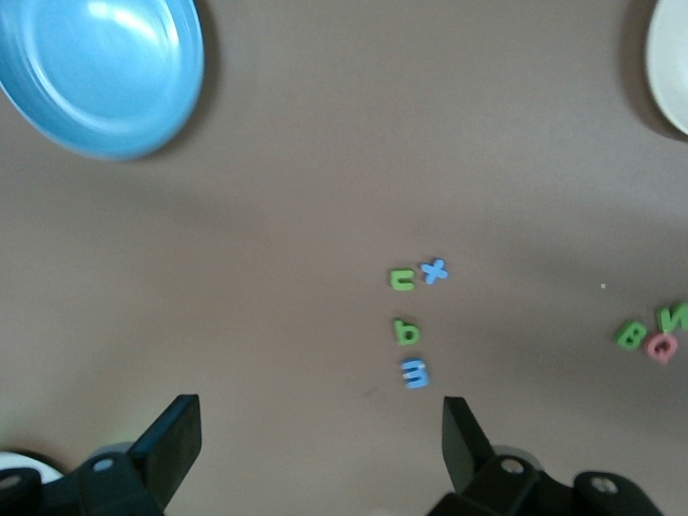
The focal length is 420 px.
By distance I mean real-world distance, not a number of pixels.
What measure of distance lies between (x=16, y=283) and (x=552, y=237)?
1.960 ft

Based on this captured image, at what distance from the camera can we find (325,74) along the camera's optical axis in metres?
0.40

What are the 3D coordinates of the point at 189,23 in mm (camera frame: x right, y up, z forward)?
(-140, 213, 367)

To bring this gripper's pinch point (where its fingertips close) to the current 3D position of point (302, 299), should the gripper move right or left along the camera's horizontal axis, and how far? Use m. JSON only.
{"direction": "left", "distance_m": 0.040}

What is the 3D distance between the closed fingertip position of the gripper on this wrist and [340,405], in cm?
36.8

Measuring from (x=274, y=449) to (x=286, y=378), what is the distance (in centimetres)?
10.9

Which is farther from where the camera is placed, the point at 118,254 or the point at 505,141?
the point at 118,254

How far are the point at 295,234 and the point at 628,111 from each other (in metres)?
0.35

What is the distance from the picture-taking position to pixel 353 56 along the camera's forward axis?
390 mm

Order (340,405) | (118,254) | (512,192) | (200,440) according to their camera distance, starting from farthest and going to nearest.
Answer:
(340,405)
(118,254)
(512,192)
(200,440)

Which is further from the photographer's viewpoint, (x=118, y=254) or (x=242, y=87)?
(x=118, y=254)

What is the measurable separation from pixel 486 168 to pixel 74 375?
537 millimetres

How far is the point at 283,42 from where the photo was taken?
387mm

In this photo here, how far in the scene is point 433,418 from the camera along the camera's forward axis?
0.52 metres

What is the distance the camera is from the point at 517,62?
390 mm

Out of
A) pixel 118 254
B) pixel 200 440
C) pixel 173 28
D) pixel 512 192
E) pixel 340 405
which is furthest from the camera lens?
pixel 340 405

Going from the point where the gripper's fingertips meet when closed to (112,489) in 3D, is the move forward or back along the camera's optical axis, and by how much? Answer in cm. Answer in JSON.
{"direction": "back", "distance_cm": 7.0}

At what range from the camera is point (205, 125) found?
1.347 feet

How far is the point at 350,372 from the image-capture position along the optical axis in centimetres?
49.9

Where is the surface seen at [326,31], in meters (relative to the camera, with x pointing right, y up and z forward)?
(-0.020, 0.214, 0.384)

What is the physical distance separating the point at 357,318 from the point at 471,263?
0.460 feet

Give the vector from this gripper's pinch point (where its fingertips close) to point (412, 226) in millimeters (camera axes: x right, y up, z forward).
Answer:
(79, 101, 277)

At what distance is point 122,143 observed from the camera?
401 mm

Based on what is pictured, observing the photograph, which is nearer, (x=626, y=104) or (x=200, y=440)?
(x=200, y=440)

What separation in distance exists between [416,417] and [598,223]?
0.31 meters

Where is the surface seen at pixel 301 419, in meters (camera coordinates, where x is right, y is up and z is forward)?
(-0.058, -0.197, 0.522)

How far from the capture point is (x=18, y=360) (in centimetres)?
50.2
